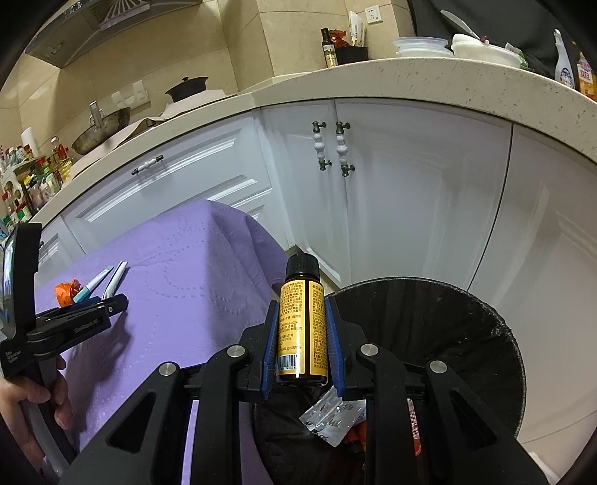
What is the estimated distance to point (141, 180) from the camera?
595mm

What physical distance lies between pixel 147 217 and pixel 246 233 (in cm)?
49.6

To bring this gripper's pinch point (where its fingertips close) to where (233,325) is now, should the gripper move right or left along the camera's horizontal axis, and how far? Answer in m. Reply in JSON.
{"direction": "left", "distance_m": 0.068}

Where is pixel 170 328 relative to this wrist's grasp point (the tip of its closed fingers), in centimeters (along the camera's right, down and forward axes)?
(-11.6, 3.1, 3.9)

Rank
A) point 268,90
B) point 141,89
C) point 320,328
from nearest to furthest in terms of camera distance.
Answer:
point 320,328, point 268,90, point 141,89

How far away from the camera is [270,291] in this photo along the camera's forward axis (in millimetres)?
484

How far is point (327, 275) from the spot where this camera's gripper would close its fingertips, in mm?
813

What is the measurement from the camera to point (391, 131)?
1.053 ft

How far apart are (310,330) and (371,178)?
40.0cm

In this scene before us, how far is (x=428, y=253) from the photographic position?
38.1cm

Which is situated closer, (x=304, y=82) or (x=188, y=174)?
(x=304, y=82)

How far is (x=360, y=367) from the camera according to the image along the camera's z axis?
71 millimetres

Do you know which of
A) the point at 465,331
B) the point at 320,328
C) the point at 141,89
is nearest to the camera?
the point at 320,328

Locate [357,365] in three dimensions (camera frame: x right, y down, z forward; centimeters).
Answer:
(2.0, 4.0, 7.2)

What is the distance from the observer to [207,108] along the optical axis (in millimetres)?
584

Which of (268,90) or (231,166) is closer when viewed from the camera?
(268,90)

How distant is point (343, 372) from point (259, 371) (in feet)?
0.093

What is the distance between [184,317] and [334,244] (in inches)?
23.28

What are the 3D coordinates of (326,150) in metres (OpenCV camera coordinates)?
(0.057, -0.234, 0.495)

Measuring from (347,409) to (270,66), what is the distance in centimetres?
103.2

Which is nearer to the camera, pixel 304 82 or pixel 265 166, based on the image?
pixel 304 82

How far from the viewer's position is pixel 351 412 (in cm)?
24.2

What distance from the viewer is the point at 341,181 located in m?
0.517

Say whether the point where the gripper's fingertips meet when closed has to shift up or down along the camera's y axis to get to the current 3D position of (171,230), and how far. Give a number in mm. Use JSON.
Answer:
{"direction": "up", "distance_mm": 68}

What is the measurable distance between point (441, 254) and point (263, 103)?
645 mm

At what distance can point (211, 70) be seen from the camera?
0.904 m

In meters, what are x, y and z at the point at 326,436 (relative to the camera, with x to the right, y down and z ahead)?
(0.031, 0.233, 0.219)
